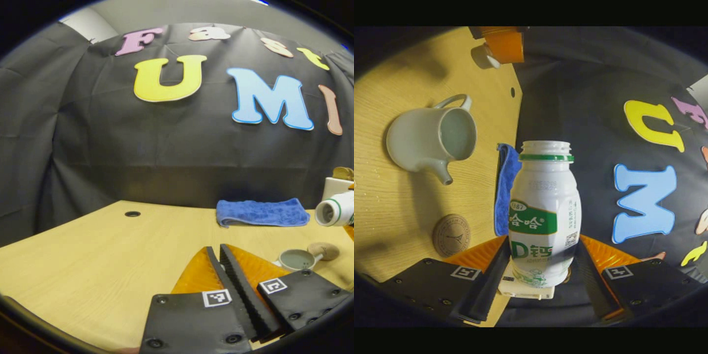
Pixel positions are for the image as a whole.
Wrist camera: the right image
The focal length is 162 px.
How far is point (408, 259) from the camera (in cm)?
10.9
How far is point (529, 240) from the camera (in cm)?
11.0
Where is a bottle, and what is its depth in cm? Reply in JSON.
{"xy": [543, 216], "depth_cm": 10.2}
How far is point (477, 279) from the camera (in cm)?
6.9
